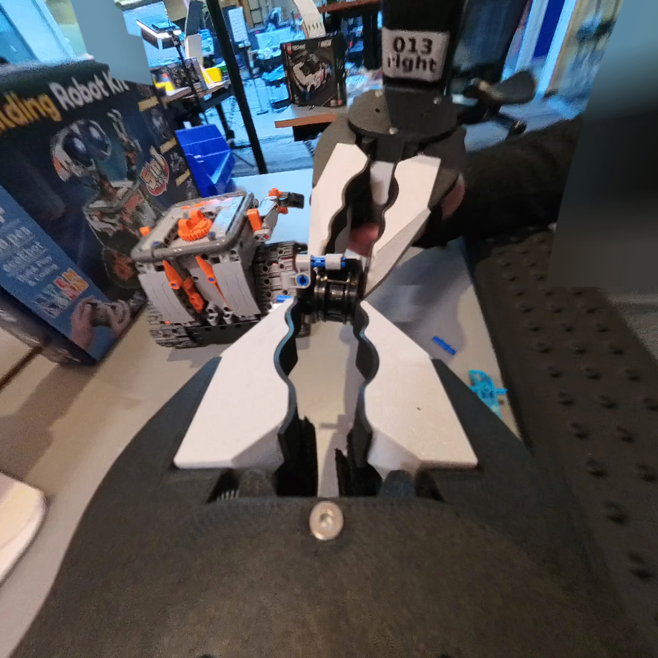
If I'm looking through this camera, how far away is the surface at [260, 411] in inches? Answer: 2.9
If I'm looking through this camera, how far away is the surface at [51, 323] in inches? Answer: 10.3
If I'm looking through this camera, how far away is the surface at [378, 329] in inches? Answer: 4.2
If I'm looking through this camera, how far away is the surface at [1, 197] in inches? Answer: 8.8
If I'm looking through this camera, how far away is the surface at [173, 196] in inches? Answer: 16.0
If I'm looking through this camera, how far away is the surface at [265, 321] in inches? Answer: 4.4
Estimate the distance from the camera to the surface at [468, 96]. Measure in inches. Answer: 19.4
How far apart, point to point, are the surface at [378, 329] and the surface at [173, 196] in inches? Answer: 17.1
